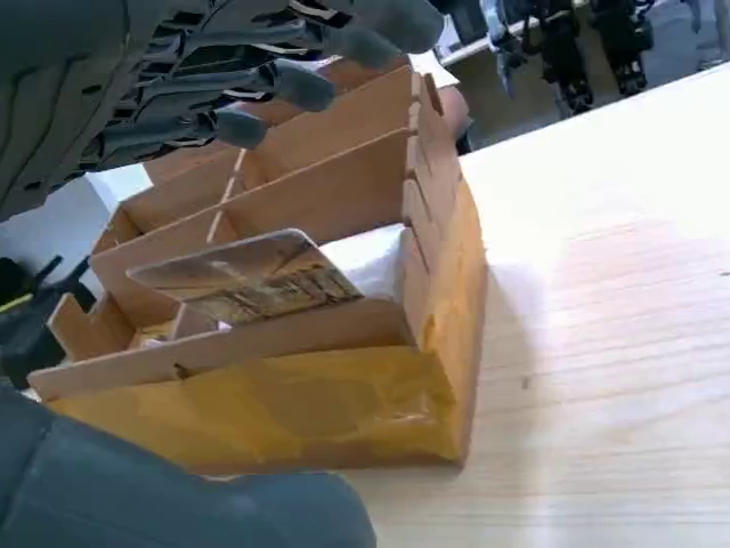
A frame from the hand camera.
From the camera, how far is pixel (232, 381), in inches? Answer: Approximately 7.3 inches
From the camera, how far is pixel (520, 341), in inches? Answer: Approximately 8.8 inches
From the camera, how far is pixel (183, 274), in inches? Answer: Approximately 5.4 inches
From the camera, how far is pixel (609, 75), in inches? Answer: Approximately 81.0 inches
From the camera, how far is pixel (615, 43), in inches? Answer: Approximately 77.1 inches
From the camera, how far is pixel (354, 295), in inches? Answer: Approximately 6.2 inches
